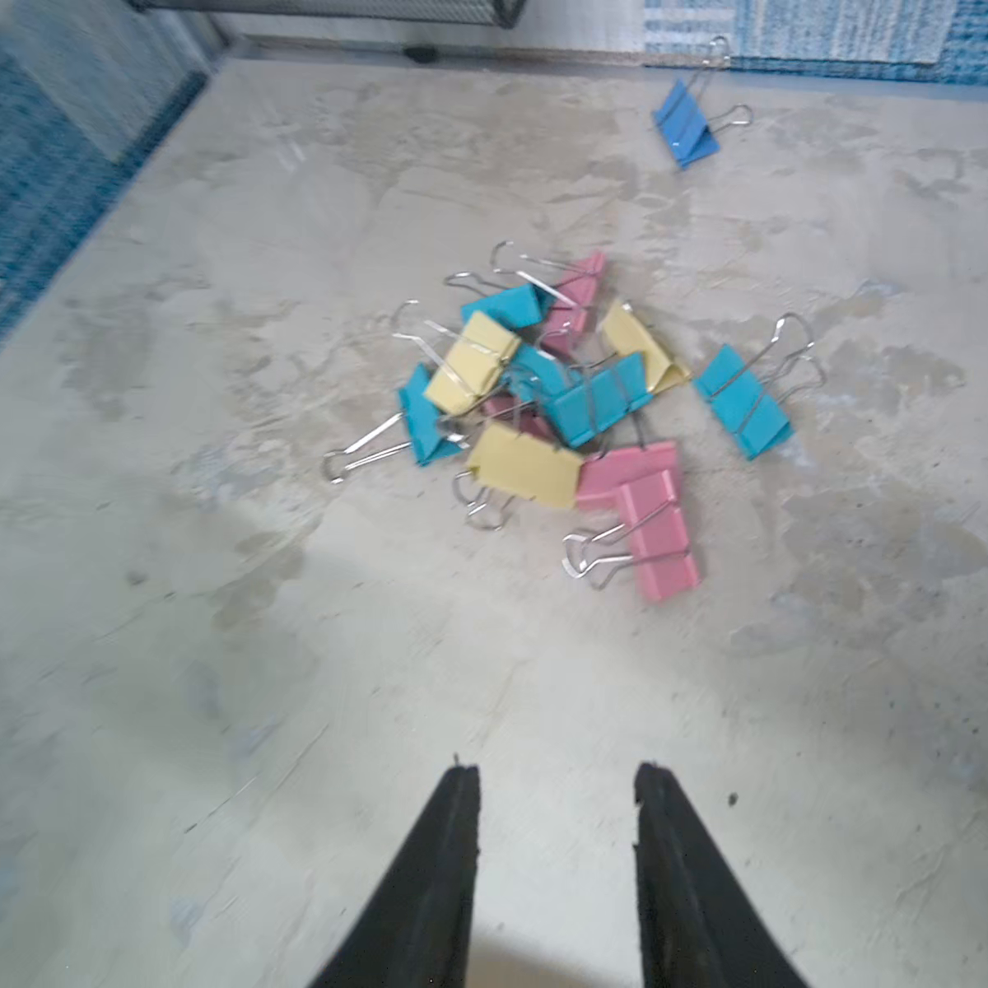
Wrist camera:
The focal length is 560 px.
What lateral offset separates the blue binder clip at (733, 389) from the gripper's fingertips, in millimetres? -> 86 to the right
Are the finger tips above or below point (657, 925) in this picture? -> above
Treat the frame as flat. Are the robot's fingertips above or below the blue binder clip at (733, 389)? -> below
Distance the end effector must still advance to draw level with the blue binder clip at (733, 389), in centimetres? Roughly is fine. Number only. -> 21
